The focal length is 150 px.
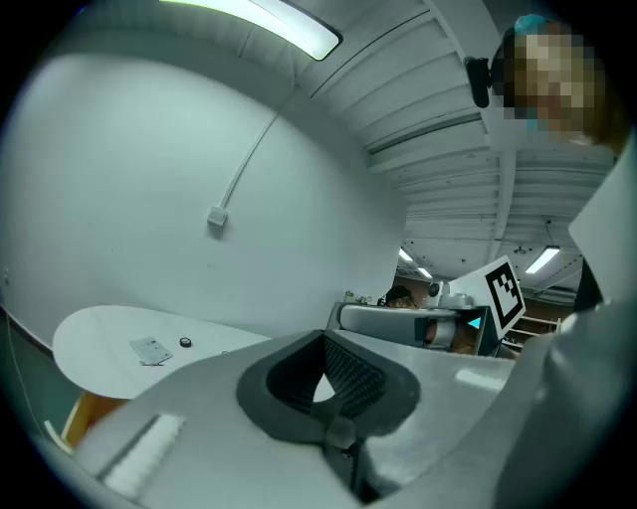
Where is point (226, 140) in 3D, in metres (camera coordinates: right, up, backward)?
(-0.538, 0.663, -0.650)

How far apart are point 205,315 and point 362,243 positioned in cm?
132.8

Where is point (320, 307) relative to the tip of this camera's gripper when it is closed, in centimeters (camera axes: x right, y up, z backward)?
(-0.4, -35.8, -104.7)

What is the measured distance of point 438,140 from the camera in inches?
32.80

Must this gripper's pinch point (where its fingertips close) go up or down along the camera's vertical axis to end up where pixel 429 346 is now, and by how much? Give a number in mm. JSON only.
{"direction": "down", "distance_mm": 19}

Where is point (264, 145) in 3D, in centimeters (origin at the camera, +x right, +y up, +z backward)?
(-35.0, 69.0, -77.9)

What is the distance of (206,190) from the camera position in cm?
64.3

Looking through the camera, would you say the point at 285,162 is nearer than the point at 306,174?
Yes

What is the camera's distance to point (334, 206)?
1.145 m

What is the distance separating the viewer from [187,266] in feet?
2.059

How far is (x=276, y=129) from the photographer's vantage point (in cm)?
80.1

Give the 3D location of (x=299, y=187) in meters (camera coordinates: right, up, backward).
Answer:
(-0.144, 0.464, -0.953)

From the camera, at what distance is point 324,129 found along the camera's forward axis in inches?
40.02

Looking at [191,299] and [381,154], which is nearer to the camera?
[191,299]

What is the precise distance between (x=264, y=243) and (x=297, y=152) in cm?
66.4

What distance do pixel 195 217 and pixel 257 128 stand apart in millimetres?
659

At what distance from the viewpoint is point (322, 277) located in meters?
1.142

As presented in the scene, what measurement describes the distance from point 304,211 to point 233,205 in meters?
0.449

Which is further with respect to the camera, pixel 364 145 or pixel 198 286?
pixel 364 145

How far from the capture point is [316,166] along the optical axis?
1.009 metres

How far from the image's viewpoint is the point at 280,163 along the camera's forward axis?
0.856 meters

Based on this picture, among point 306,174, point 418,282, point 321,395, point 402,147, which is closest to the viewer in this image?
point 321,395

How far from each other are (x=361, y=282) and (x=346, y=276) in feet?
0.759

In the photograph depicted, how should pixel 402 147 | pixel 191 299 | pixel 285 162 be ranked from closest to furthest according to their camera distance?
pixel 191 299
pixel 285 162
pixel 402 147

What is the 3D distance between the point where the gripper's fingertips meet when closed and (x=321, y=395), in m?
0.583

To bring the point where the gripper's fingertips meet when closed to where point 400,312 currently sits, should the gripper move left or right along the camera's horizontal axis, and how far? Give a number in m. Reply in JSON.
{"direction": "right", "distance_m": 0.058}

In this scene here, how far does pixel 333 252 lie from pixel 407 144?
3.871ft
